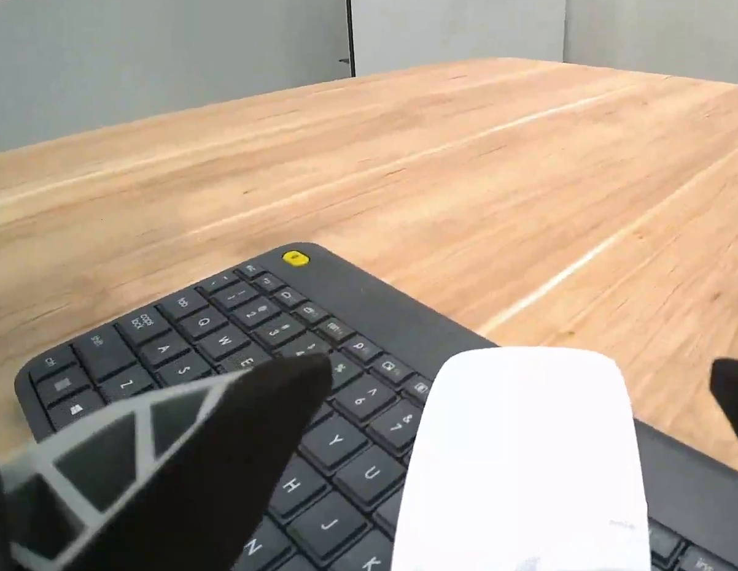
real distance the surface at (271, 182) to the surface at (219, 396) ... 15 inches
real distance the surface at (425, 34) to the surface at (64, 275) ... 82 inches
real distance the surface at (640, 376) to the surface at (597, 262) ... 4 inches
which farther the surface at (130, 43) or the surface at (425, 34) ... the surface at (425, 34)
